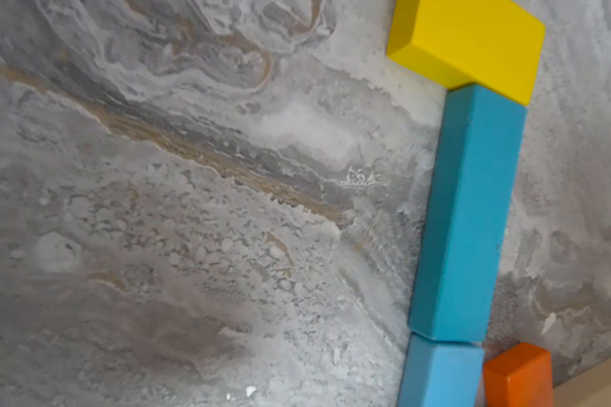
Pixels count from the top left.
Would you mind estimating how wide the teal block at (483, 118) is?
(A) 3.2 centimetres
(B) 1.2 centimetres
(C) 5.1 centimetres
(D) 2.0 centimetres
A
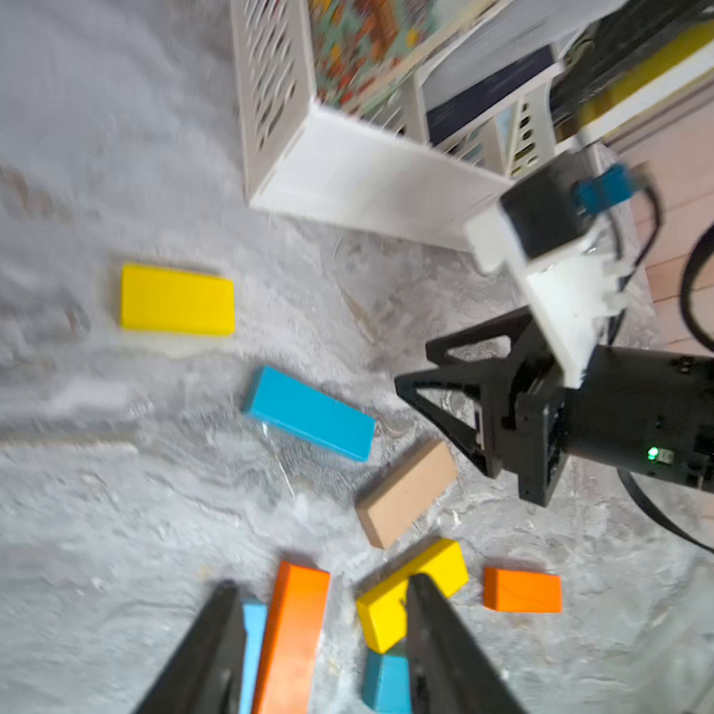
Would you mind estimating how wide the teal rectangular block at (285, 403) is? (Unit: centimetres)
2.9 centimetres.
